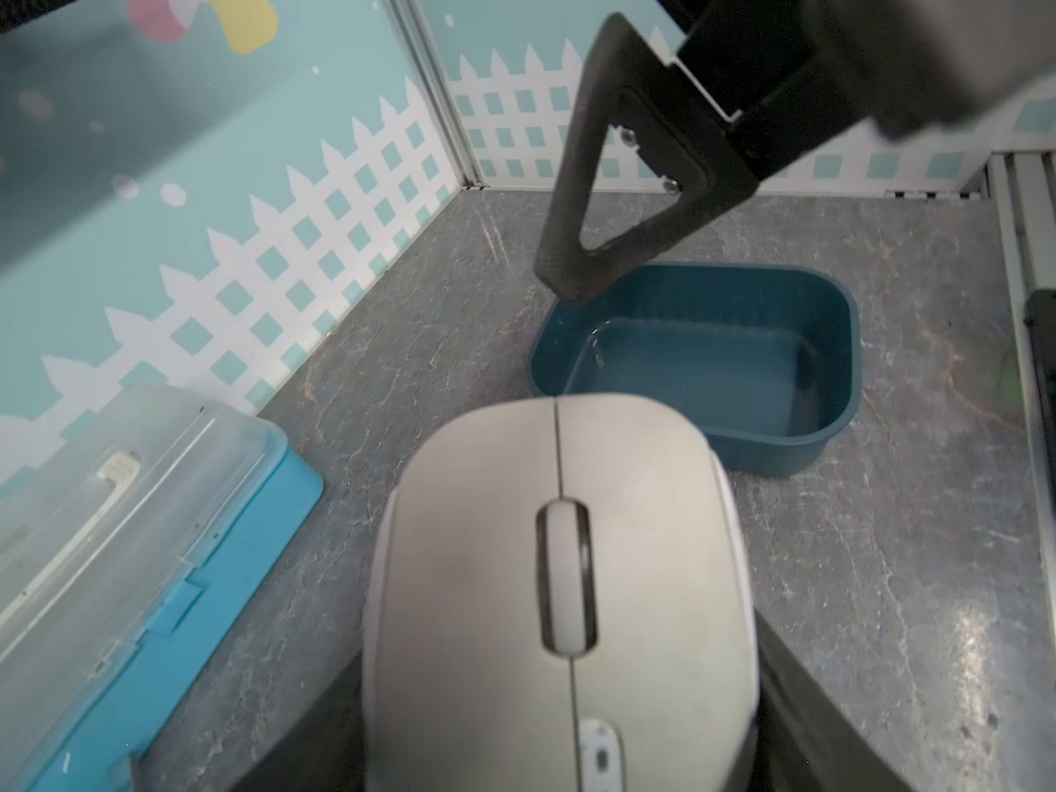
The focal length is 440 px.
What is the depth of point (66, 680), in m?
0.273
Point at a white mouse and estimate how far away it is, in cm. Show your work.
Position in the image: (509, 647)
Opposite edges: (369, 593), (749, 593)
Span in the image = 749 − 369 = 380 px
Real span ≈ 5.3 cm
Distance from the camera = focal length × real span / span in the image = 440 × 5.3 / 380 = 6.1 cm
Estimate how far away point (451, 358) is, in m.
0.497
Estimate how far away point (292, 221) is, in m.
0.562
